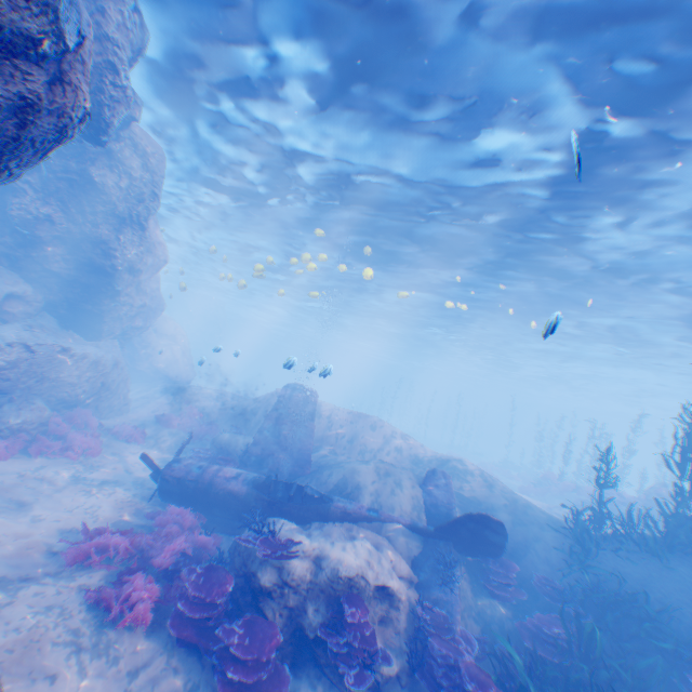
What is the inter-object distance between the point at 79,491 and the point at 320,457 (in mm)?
8095

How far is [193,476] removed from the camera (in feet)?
36.0

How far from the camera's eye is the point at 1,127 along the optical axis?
13.5ft

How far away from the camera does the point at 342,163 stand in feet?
44.3

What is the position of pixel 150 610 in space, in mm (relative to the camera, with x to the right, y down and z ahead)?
(-3794, 5140, 6727)

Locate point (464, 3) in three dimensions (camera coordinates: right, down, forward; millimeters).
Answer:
(2477, -7159, 7238)

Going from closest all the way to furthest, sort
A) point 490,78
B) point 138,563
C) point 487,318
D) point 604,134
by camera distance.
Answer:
point 138,563 → point 490,78 → point 604,134 → point 487,318

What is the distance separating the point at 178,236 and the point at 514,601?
99.9 ft

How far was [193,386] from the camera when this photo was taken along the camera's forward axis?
74.1 ft

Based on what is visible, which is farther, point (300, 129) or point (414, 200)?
point (414, 200)

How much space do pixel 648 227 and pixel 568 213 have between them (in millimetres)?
2762

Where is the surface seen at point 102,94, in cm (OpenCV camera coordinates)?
(-626, -645, 888)

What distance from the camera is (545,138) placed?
9.98 meters

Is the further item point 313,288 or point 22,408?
point 313,288

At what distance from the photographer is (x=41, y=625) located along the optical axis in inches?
231

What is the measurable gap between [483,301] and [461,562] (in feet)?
60.6

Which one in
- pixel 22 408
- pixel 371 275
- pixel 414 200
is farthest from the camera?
pixel 371 275

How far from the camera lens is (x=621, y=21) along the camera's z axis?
6.84 m

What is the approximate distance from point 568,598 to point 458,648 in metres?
4.33

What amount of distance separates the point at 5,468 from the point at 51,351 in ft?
14.5

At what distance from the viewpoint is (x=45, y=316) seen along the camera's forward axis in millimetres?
14742

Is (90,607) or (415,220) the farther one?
(415,220)

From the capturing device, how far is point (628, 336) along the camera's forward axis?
24.0 m
